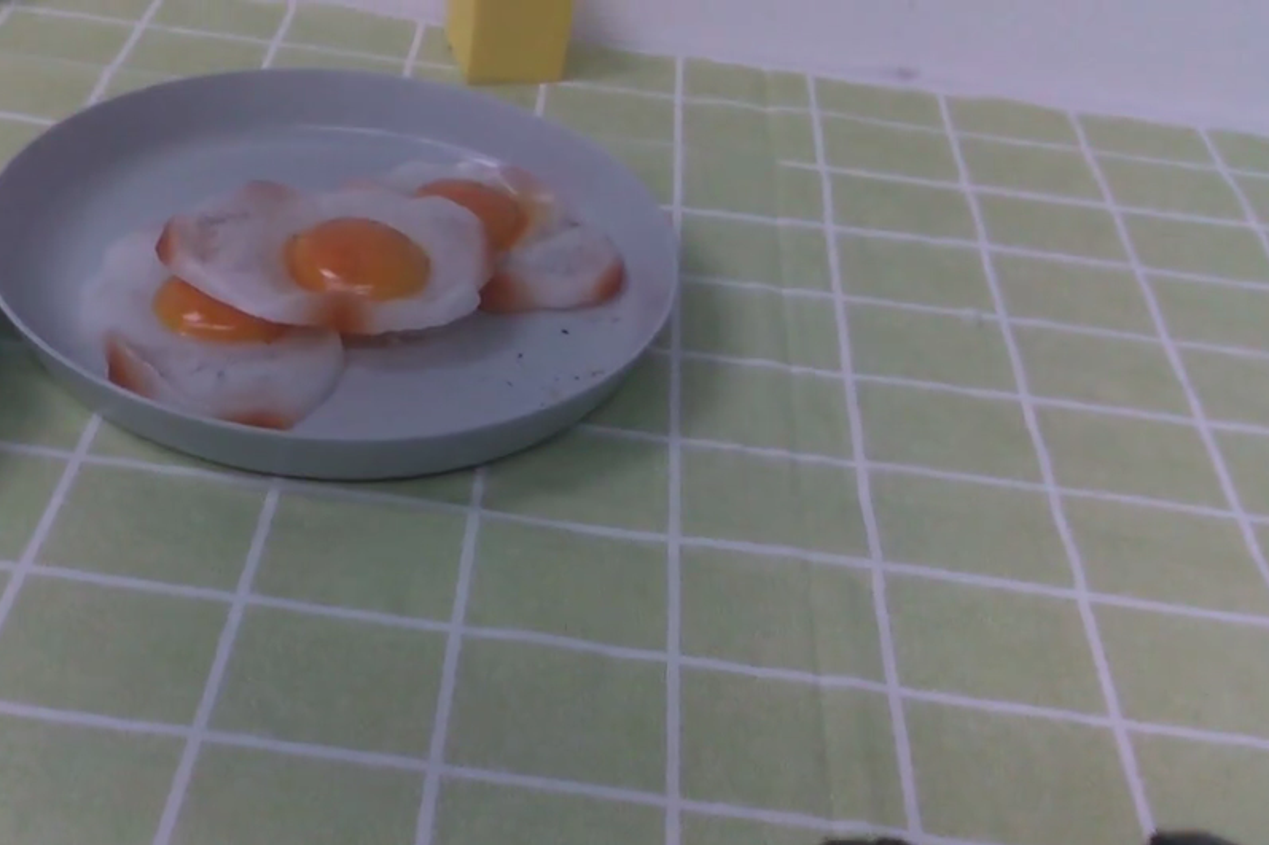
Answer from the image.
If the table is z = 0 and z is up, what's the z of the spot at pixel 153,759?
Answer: 0.0 centimeters
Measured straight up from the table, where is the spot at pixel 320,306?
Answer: 1.7 centimeters
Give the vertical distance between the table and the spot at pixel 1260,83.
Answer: 1.6 centimeters
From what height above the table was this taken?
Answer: 22.2 centimeters
